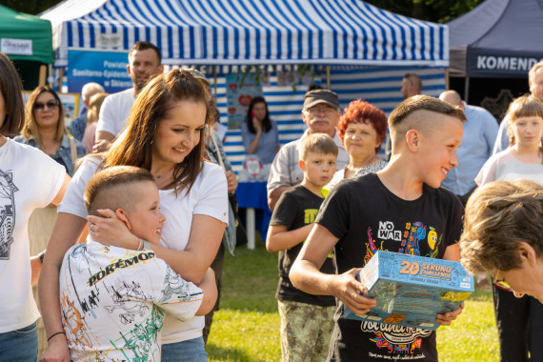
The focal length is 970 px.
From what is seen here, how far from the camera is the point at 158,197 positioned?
9.50 feet

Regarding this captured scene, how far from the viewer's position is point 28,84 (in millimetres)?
11669

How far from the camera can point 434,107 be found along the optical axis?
3.36 metres

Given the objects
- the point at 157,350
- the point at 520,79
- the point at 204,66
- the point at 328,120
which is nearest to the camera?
the point at 157,350

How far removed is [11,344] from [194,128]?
95 cm

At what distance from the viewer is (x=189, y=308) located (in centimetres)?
289

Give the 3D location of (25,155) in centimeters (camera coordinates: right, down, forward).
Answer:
(-85, -9, 331)

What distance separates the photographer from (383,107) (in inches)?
573

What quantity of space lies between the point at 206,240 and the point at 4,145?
2.70ft

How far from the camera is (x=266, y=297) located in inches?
373

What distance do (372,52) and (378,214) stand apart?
887 cm

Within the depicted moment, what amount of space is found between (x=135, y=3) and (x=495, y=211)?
9.76m

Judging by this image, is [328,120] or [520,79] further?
[520,79]

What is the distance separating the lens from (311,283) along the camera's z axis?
3.28 meters

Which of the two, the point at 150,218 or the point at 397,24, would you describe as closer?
the point at 150,218

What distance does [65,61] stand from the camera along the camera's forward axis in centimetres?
1045

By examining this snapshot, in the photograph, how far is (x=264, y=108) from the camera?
1336 cm

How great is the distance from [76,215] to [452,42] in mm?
10909

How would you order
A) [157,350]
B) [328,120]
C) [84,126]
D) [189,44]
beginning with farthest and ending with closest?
[189,44] → [84,126] → [328,120] → [157,350]

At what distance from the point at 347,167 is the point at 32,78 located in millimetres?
7416

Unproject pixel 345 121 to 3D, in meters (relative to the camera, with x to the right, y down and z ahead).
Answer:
(0.39, -0.32, 5.17)

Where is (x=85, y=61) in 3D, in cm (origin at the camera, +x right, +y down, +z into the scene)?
(-224, -144, 1154)
